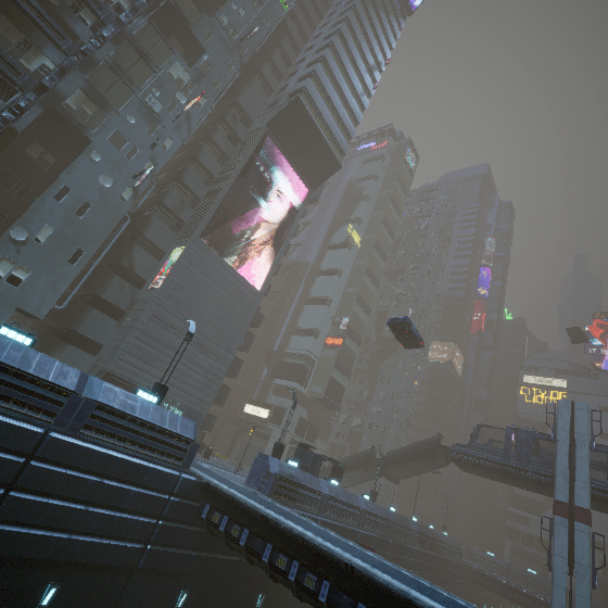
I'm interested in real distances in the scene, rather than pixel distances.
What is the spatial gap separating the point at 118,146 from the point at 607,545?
10441 centimetres

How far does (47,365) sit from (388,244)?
2469 inches

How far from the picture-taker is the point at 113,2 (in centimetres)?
2515

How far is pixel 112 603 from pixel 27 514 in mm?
5469

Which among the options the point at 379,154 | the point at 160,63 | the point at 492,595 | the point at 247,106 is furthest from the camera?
the point at 379,154

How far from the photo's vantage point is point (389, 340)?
68956 millimetres

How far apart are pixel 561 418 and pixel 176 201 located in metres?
38.1

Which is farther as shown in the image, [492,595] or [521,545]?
[521,545]

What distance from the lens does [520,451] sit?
1234 inches

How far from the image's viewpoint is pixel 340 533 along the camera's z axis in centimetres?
2527

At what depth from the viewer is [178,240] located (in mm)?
30202

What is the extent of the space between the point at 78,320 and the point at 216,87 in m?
24.3

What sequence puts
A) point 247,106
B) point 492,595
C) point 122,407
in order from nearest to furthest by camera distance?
point 122,407
point 247,106
point 492,595

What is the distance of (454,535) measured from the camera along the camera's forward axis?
263ft

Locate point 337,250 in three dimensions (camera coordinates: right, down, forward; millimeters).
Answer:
(5992, -9904, 63070)

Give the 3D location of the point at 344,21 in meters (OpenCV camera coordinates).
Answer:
(4.97, -34.68, 41.39)

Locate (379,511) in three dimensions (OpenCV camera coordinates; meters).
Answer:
(6.55, 18.04, 31.05)

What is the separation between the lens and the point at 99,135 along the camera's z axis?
2441cm

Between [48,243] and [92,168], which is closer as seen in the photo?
[48,243]

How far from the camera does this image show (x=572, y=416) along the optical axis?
29565 millimetres

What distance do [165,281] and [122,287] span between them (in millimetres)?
3730

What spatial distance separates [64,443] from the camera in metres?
12.3

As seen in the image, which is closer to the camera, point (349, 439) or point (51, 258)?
point (51, 258)
